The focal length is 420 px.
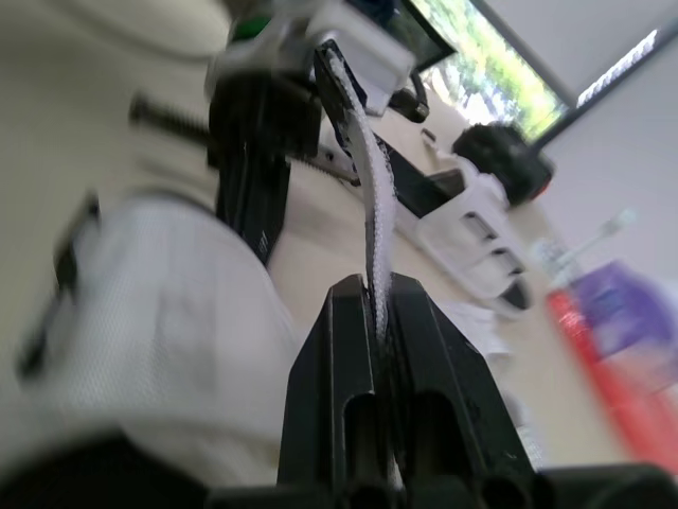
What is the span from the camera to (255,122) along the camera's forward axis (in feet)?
0.67

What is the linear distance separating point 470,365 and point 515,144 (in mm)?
652

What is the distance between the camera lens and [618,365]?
1.579ft

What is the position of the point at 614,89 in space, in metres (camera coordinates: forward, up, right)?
(0.935, 0.384, 0.621)

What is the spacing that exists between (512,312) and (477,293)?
63 mm

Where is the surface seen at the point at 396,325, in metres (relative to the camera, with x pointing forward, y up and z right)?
(0.072, -0.012, 0.009)

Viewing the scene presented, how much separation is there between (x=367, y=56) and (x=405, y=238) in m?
0.23

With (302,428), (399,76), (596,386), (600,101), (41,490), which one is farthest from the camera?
(600,101)

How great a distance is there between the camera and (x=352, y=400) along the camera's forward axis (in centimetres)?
6.1

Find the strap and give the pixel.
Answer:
(373,213)

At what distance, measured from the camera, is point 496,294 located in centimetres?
41.5

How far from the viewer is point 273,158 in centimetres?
22.2

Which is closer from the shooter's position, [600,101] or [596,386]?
[596,386]

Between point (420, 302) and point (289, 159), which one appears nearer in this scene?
point (420, 302)

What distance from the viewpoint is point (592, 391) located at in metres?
0.48

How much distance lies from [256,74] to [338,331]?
163 mm

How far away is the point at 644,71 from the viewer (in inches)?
35.39

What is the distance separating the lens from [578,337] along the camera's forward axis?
0.52 m
